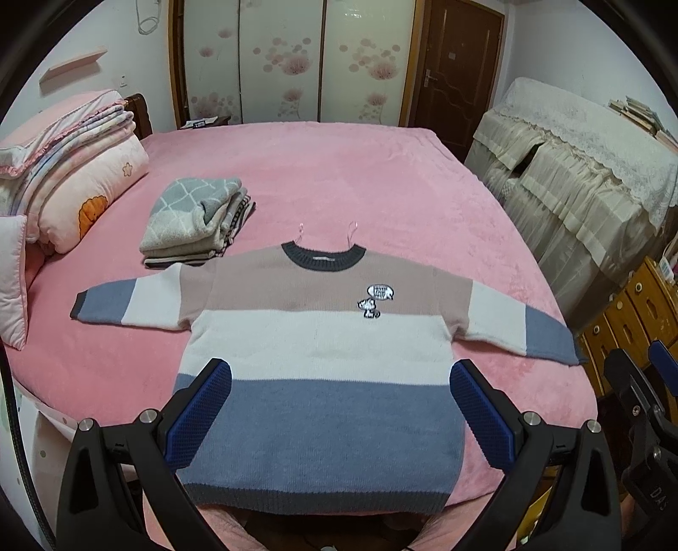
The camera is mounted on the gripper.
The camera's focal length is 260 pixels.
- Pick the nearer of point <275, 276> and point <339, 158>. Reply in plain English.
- Point <275, 276> sits closer.
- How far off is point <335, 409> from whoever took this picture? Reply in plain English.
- 34.0 cm, roughly.
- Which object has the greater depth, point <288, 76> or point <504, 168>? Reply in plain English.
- Farther: point <288, 76>
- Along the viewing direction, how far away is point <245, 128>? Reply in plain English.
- Somewhere near 131.7 cm.
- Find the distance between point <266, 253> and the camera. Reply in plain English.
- 53.5 cm, roughly.
